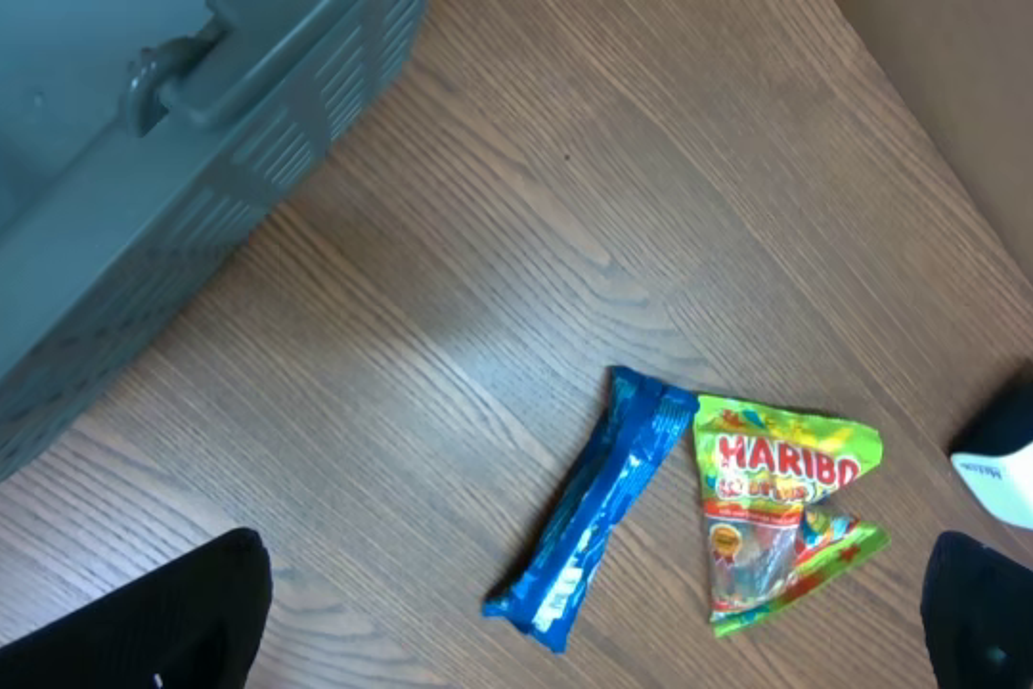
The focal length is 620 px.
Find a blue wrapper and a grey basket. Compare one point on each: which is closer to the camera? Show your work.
Blue wrapper: pixel (651, 410), depth: about 40.9 cm
Grey basket: pixel (115, 211), depth: about 16.2 cm
Comparison: 16.2 < 40.9
Answer: grey basket
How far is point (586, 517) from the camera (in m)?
0.393
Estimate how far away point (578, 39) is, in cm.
40.3
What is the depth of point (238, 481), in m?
0.372
